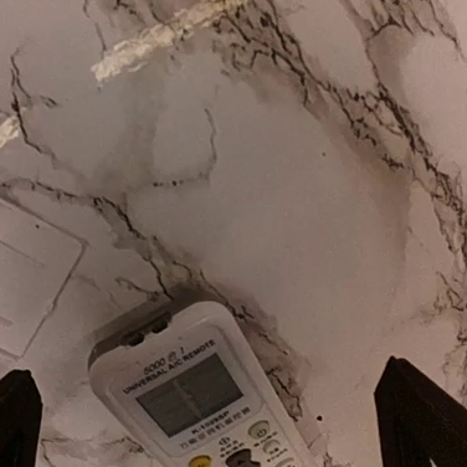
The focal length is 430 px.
I want to know the distance between the gripper fingertips and the white remote control. In m, please. Digits only. -> 0.03
